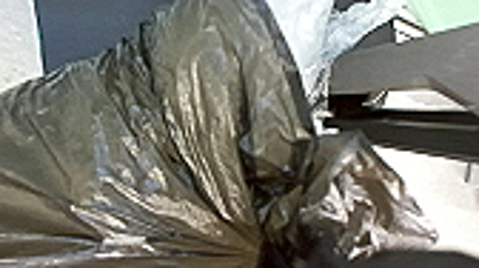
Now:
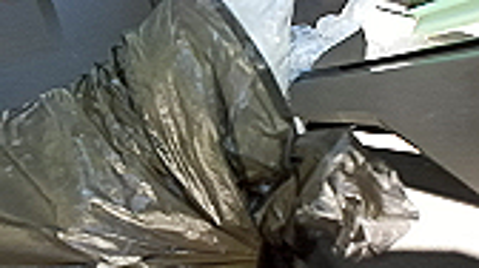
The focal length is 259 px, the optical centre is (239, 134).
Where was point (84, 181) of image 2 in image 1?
[99, 158]
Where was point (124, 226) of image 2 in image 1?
[132, 208]
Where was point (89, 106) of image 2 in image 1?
[111, 83]
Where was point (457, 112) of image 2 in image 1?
out of view
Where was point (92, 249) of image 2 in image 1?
[101, 225]
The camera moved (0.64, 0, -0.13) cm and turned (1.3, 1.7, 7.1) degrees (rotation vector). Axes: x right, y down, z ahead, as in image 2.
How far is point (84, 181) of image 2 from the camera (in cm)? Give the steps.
Match in image 1: (99, 158)
Lens distortion: small
With the camera's turn undone = (99, 158) rotated by (-1.3, -1.7, -7.1) degrees = (93, 182)
Parallax in x = 93 - 84 = 9 px, too small to triangulate
Estimated depth ~ 11.9 cm
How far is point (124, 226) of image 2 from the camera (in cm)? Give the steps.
Match in image 1: (132, 208)
Lens distortion: small
With the camera's turn undone = (132, 208) rotated by (-1.3, -1.7, -7.1) degrees = (133, 229)
Parallax in x = 133 - 124 = 9 px, too small to triangulate
Estimated depth ~ 11.7 cm
